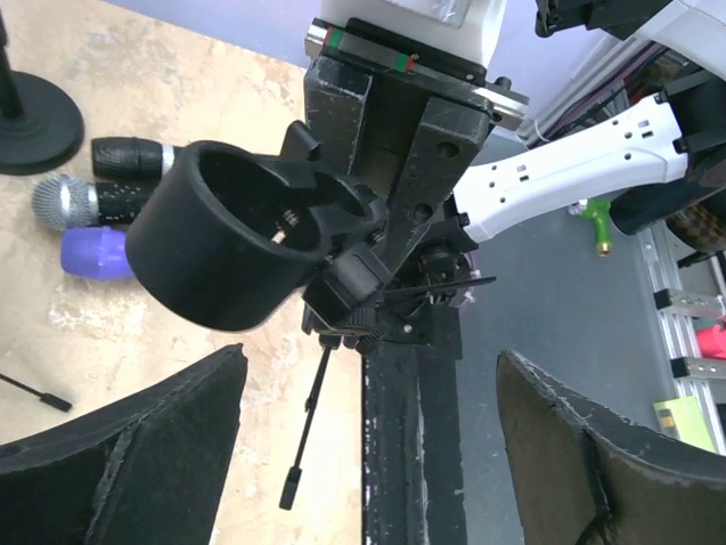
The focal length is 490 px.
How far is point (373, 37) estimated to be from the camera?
0.533ft

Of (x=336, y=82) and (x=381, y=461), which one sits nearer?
(x=336, y=82)

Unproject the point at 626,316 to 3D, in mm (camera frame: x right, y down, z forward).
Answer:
(406, 68, 724)

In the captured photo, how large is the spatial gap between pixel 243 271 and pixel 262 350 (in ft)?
1.464

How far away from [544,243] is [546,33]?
1.733ft

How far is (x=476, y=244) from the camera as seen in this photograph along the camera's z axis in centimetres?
47.8

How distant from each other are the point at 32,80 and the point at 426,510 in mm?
578

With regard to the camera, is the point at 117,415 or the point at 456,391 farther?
the point at 456,391

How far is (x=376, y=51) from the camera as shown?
0.526 feet

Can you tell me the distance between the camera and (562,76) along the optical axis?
695mm

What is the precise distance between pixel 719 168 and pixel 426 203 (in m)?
0.323

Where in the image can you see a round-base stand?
(10, 113)

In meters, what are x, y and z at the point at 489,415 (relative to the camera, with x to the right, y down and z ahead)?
(0.149, 0.168, 0.564)

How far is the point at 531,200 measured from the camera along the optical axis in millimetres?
431

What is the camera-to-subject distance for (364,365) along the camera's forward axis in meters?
0.535

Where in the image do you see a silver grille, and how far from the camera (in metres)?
(79, 203), 0.442 metres

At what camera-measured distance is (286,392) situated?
49.3cm

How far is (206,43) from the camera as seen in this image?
0.619 meters

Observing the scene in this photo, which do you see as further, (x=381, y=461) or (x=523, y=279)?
(x=523, y=279)
